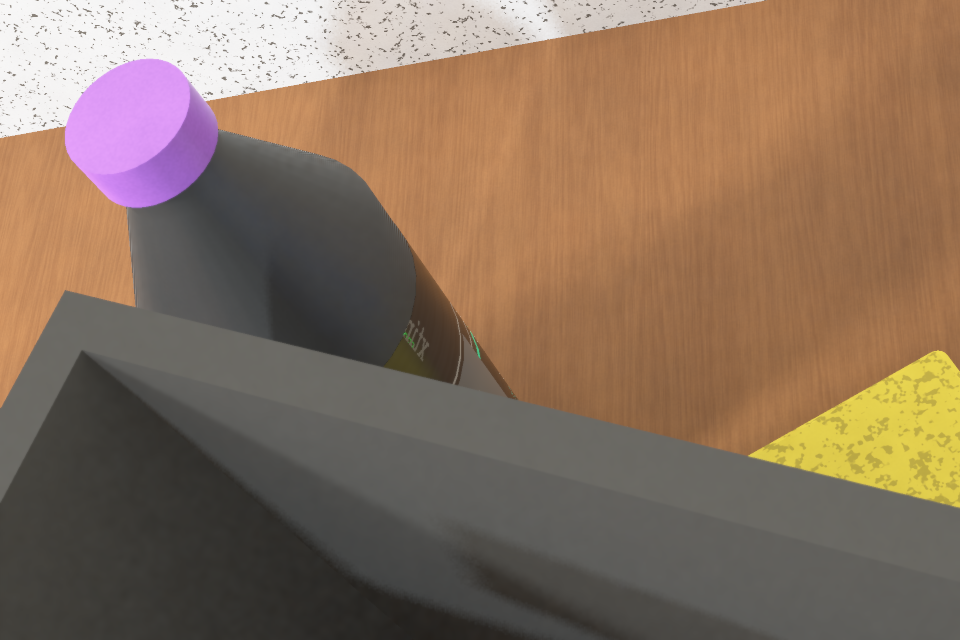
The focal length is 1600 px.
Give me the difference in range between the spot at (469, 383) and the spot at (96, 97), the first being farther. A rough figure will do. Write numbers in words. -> Nine centimetres
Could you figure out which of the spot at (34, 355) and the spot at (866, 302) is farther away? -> The spot at (866, 302)
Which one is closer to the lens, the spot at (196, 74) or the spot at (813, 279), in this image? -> The spot at (813, 279)
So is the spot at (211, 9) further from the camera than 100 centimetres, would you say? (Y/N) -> N
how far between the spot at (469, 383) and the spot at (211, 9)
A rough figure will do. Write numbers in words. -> Twenty-two centimetres
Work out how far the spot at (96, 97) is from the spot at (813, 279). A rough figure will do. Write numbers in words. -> Twenty-five centimetres
